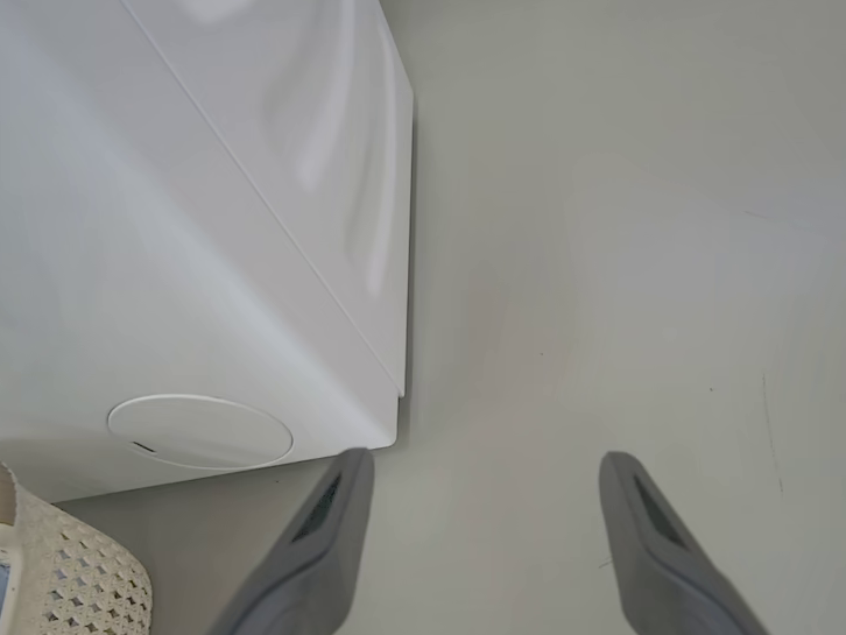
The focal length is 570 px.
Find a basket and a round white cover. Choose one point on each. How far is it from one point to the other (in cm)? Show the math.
Basket: at (73, 607), depth ≈ 32.5 cm
Round white cover: at (201, 431), depth ≈ 35.0 cm
Offset in the image plane ≈ 12.0 cm
Depth offset = 35.0 - 32.5 = 2.5 cm
Distance = √(offset in the image plane² + depth offset²) = √(12.0² + 2.5²) = 12.3 cm
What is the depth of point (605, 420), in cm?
36.3
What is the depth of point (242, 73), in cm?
26.6
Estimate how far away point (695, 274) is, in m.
0.40
